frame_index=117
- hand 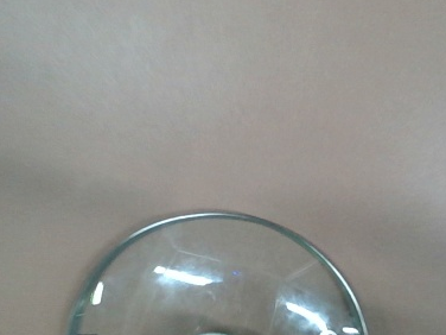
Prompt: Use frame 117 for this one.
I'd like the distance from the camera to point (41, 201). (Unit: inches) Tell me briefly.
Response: 14.3 in from the camera.

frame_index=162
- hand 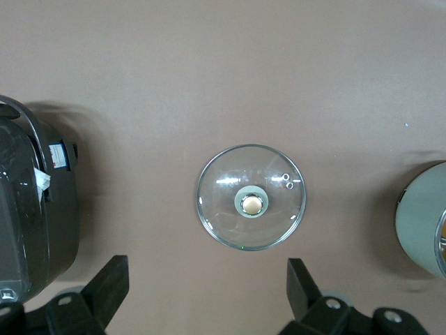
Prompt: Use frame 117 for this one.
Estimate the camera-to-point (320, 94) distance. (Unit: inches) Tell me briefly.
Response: It's roughly 13.4 in from the lens.

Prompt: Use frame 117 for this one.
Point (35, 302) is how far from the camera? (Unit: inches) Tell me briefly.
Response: 14.5 in from the camera.

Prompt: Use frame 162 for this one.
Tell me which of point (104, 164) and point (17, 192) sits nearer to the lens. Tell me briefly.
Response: Point (17, 192), by the look of it.

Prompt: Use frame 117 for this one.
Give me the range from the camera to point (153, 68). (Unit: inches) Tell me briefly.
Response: 13.7 in.

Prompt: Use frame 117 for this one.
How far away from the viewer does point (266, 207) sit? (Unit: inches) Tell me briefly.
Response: Roughly 13.8 in from the viewpoint.

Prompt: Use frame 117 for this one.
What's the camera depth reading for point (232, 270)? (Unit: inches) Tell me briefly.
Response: Point (232, 270) sits about 14.0 in away.

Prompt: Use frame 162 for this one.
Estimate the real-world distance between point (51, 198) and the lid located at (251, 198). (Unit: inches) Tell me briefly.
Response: Straight line: 14.5 in.

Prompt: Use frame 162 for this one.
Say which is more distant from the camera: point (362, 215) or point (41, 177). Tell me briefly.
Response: That would be point (362, 215).

